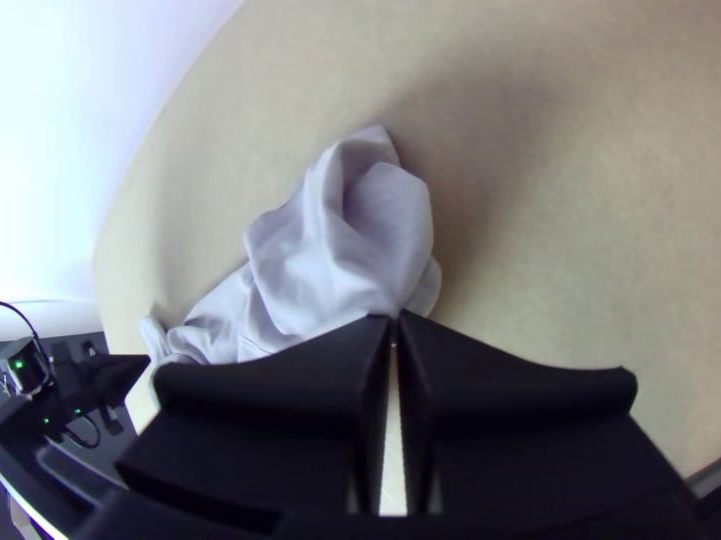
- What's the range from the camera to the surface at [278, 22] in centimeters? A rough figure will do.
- approx. 28 centimeters
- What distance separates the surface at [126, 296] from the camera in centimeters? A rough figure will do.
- approx. 55 centimeters
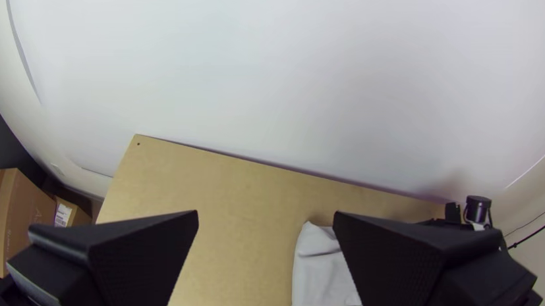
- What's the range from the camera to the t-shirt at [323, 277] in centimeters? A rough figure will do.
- approx. 41 centimeters
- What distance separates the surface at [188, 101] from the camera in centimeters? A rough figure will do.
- approx. 41 centimeters
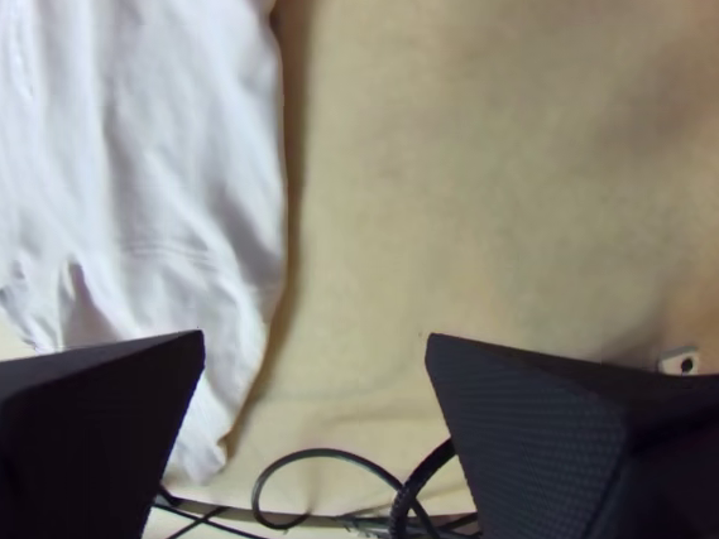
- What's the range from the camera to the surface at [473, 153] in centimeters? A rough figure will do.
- approx. 15 centimeters
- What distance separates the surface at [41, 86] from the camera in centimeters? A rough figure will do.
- approx. 16 centimeters
